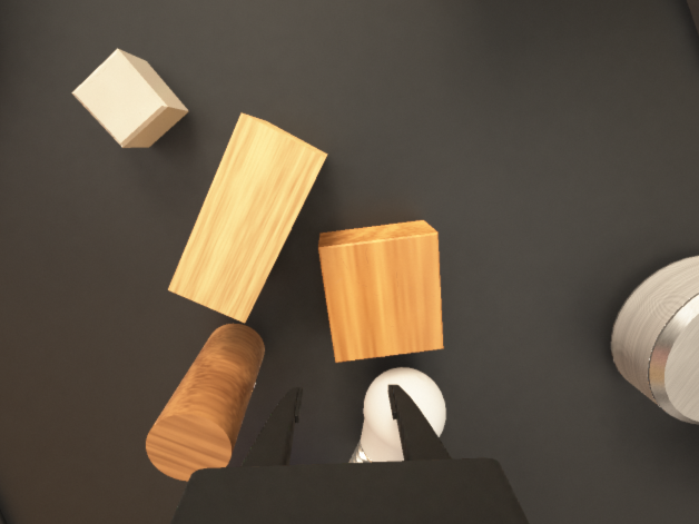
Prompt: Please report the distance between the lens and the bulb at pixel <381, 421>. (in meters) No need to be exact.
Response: 0.18 m

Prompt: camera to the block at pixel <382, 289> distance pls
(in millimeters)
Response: 167 mm

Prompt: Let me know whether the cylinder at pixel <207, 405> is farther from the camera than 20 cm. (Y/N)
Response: N

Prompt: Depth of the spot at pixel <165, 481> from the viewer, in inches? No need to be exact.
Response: 9 in

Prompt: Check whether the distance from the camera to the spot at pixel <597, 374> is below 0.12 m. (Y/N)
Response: N

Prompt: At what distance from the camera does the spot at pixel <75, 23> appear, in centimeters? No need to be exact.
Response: 16 cm

